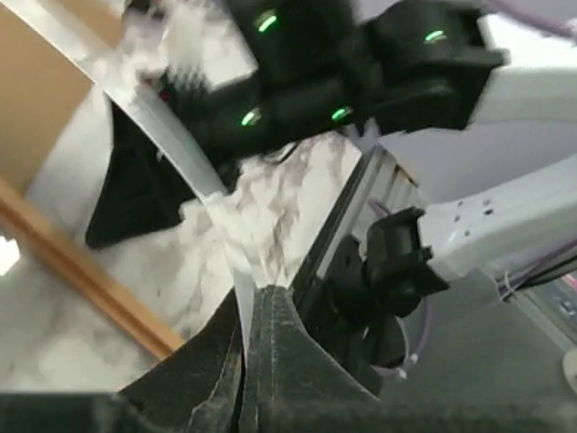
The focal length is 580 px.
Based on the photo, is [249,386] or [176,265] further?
[176,265]

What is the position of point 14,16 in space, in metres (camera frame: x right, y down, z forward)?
(-0.270, -0.196, 0.568)

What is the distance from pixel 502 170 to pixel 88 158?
22.54 inches

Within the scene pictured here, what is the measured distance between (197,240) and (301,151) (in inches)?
9.31

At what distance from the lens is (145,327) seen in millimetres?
474

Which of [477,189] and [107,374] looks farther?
[477,189]

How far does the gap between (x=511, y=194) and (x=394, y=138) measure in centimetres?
37.1

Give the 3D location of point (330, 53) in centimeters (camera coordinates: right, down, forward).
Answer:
(2.5, -9.8, 35.1)

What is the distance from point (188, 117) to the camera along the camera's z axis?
1.291ft

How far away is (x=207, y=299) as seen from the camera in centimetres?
55.3

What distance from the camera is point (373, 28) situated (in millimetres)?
367

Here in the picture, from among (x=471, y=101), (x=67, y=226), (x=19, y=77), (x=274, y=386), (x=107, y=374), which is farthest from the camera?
(x=19, y=77)

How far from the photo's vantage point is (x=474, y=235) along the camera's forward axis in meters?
0.514

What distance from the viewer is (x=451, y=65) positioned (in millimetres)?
349

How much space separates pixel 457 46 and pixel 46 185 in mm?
357

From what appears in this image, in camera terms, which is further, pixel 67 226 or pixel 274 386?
pixel 67 226

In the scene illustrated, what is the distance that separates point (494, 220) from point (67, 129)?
40.1cm

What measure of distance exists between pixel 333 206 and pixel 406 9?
39.7 cm

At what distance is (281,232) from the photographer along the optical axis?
662mm

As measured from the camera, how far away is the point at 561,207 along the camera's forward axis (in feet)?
1.559

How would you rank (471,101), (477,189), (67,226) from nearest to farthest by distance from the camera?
(471,101), (67,226), (477,189)

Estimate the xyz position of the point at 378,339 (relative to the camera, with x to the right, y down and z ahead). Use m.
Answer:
(0.101, 0.139, 0.656)

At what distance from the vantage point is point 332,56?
0.352 m
